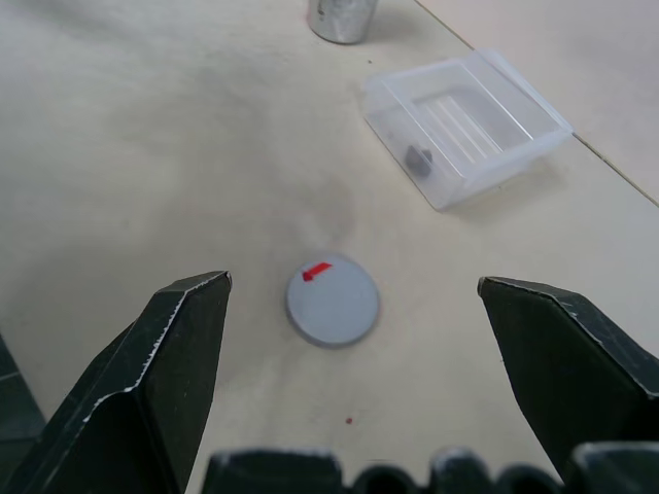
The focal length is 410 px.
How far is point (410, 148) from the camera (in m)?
0.260
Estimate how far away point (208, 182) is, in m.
0.228
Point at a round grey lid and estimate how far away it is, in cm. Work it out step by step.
Location: (333, 304)
Endpoints: (318, 260), (347, 344)
Apparent size = √((347 − 318)² + (344 − 260)²) = 89 px
True size ≈ 4.7 cm
Distance from the camera = focal length × true size ÷ apparent size = 410 × 4.7 ÷ 89 = 21.7 cm
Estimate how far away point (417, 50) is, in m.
0.329
